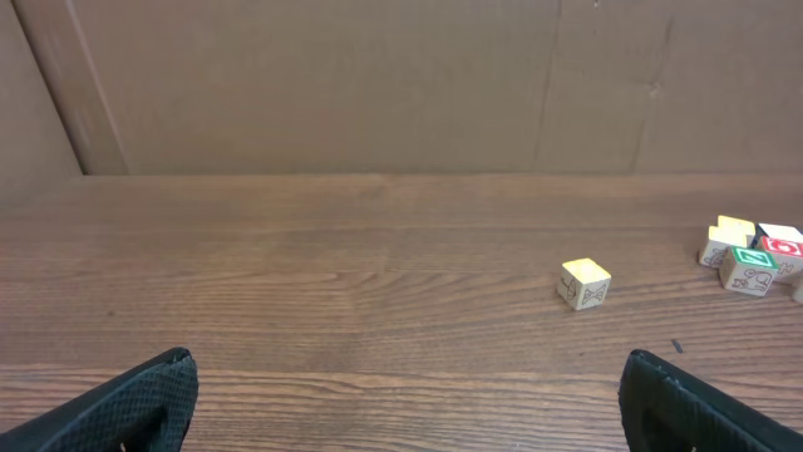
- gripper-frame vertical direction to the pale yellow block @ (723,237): down
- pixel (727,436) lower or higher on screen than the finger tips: lower
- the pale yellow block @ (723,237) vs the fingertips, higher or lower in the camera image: higher
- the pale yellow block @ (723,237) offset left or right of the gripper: 12 in right
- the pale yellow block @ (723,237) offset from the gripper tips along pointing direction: 11 in
